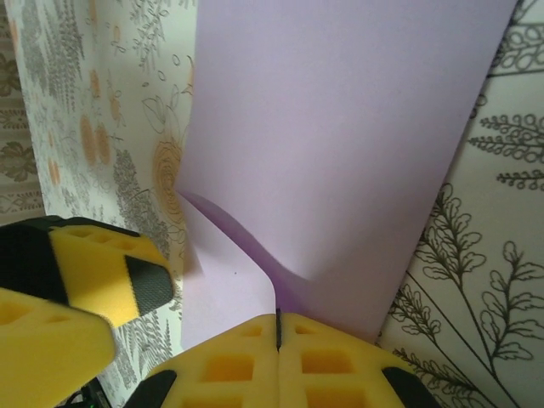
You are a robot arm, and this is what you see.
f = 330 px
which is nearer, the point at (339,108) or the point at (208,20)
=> the point at (339,108)
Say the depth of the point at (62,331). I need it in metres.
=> It's 0.092m away.
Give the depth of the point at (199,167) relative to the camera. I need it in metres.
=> Estimated at 0.132m.
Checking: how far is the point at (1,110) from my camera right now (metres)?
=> Approximately 0.540m.
